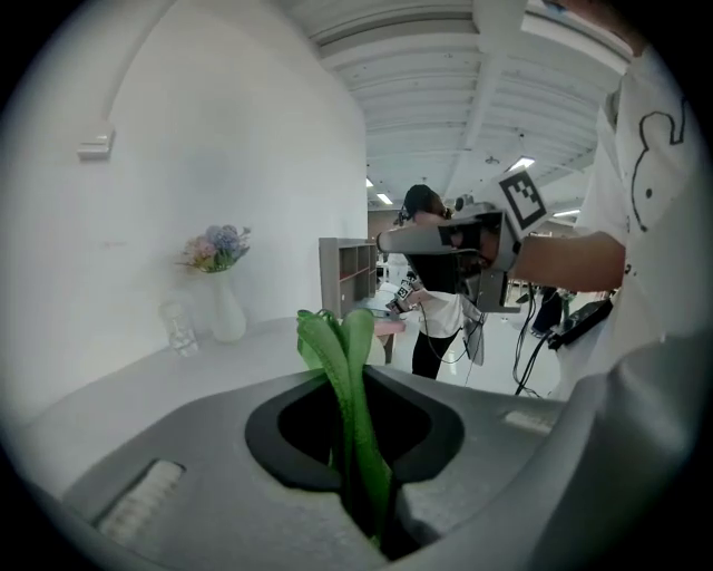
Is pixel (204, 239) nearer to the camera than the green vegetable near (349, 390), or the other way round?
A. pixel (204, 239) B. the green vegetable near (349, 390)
B. the green vegetable near (349, 390)
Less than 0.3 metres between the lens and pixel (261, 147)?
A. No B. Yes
A. No
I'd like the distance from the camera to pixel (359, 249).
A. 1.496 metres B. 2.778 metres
A. 1.496 metres
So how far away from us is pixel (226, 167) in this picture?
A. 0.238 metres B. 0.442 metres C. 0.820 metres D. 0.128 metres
B. 0.442 metres
